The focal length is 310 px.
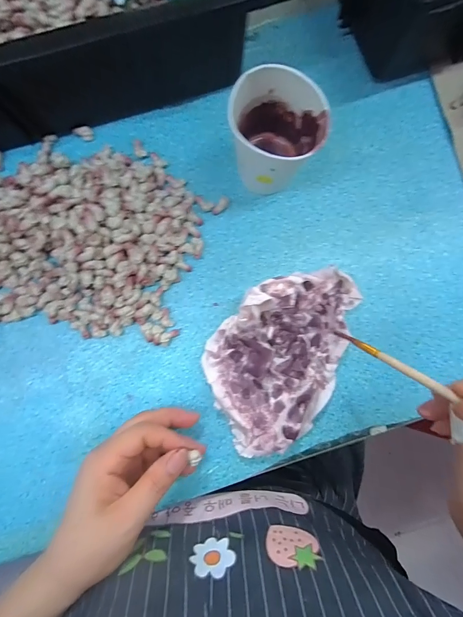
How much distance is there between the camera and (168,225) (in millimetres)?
281

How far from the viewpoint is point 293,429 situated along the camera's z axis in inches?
10.28

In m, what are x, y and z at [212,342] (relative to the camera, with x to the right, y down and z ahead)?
(-0.018, 0.032, 0.291)

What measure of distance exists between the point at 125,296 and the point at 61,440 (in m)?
0.15

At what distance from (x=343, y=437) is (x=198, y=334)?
172 millimetres

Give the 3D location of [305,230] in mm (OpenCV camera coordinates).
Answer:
(72, -76, 303)

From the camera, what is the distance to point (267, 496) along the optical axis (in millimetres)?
301

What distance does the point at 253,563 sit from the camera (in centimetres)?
22.8

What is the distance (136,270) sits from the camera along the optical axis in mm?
281

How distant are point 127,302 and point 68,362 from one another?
84mm

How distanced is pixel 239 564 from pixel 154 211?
29.2 cm

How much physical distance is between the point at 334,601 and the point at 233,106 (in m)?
0.35

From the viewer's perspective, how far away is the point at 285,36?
30.2cm

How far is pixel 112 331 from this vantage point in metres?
0.29

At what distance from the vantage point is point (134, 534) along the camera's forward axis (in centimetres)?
21.4

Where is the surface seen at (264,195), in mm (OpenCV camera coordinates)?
(33, -113, 309)

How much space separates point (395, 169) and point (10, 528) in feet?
1.64

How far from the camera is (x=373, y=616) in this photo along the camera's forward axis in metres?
0.19
